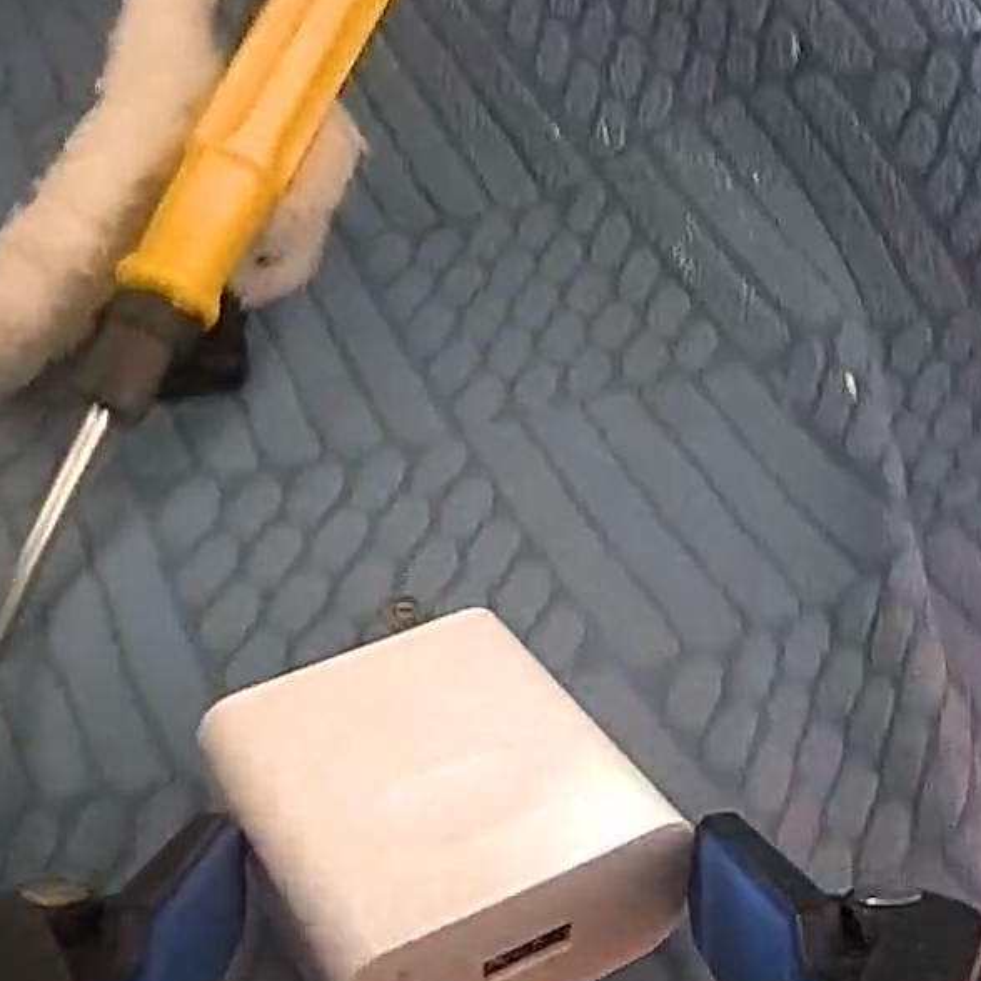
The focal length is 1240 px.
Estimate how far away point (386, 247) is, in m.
0.26
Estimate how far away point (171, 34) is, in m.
0.22
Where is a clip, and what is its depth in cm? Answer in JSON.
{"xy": [105, 177], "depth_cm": 20.8}
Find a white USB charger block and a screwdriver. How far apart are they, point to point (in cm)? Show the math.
White USB charger block: at (441, 828), depth ≈ 12.4 cm
Screwdriver: at (241, 164), depth ≈ 20.8 cm
Difference across the image ≈ 10.2 cm
Depth difference = 20.8 − 12.4 = 8.4 cm
Total distance = √(difference across the image² + depth difference²) = √(10.2² + 8.4²) = 13.2 cm
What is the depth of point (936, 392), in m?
0.24
